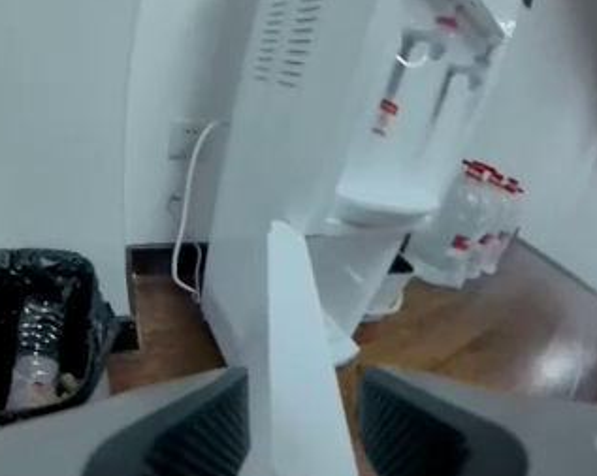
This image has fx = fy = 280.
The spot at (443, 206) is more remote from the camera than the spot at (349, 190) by 69.4 centimetres.
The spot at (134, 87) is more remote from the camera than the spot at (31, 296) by 18.1 centimetres.
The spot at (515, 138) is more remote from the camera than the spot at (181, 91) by 82.0 centimetres.
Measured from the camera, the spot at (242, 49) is 50.8 centimetres away.
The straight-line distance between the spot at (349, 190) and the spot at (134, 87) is 46.4 centimetres.
